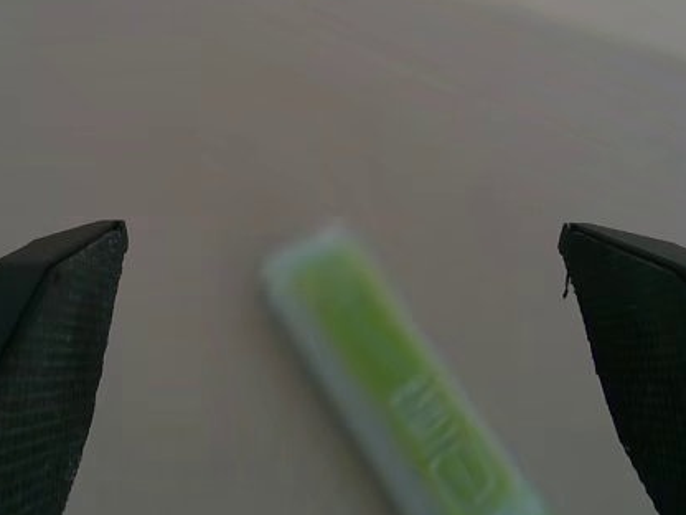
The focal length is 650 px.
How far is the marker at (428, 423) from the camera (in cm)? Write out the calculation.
Real size ≈ 2.9 cm
Edge pixels: (368, 463), (467, 398)
Size in pixels = √((467 − 368)² + (463 − 398)²) = 118 px
Distance = focal length × real size / size in pixels = 650 × 2.9 / 118 = 16.0 cm
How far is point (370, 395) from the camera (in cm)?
15.5
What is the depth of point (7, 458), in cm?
6.3
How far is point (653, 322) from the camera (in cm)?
7.7
